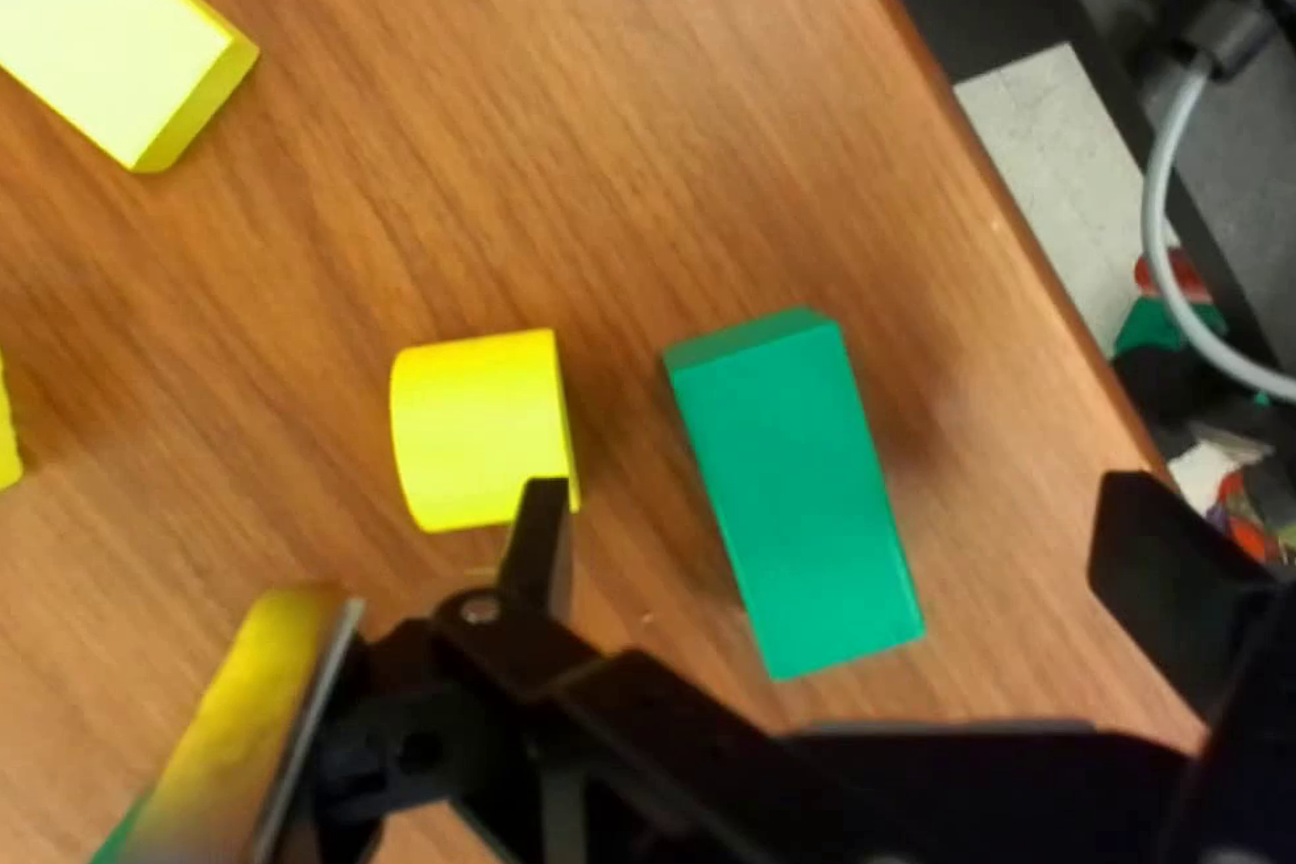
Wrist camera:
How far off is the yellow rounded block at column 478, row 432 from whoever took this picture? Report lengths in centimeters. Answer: 18.0
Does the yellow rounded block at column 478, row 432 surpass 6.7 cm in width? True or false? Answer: false
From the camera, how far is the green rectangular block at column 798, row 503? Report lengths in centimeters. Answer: 17.6
